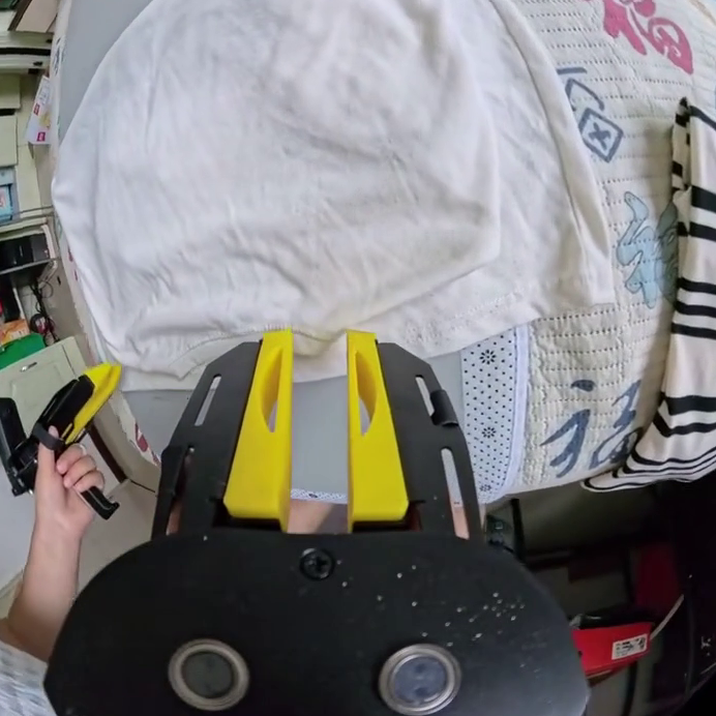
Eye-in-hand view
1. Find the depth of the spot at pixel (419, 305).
17.1 centimeters.
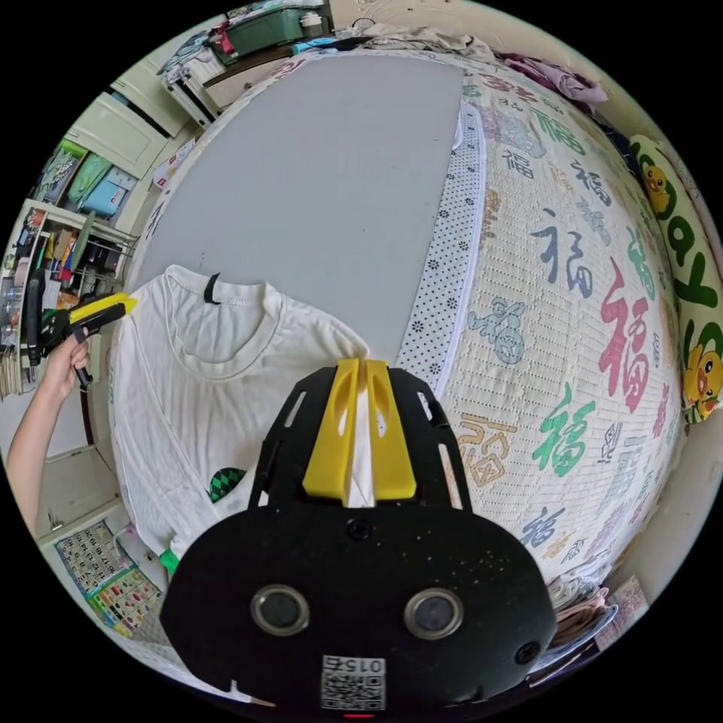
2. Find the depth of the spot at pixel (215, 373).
19.5 centimeters.
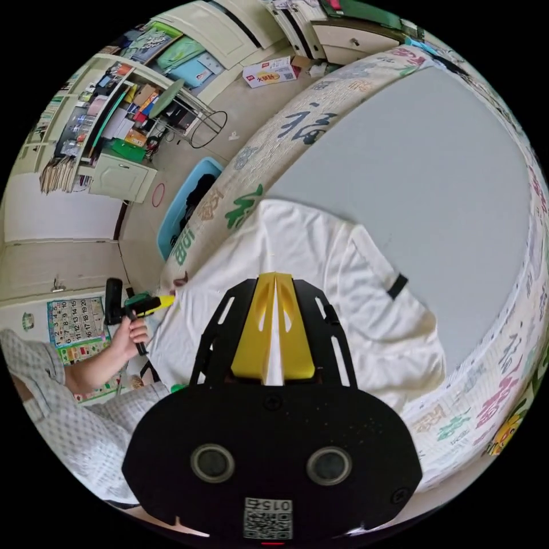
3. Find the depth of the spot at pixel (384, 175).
17.8 centimeters.
